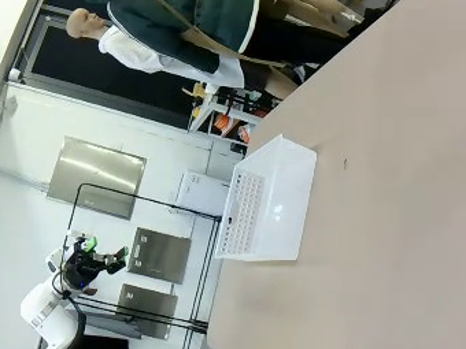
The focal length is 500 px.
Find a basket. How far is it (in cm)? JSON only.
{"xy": [241, 215], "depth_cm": 101.7}
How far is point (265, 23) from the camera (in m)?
2.178
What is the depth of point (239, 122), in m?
3.530
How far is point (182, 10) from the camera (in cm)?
205.7
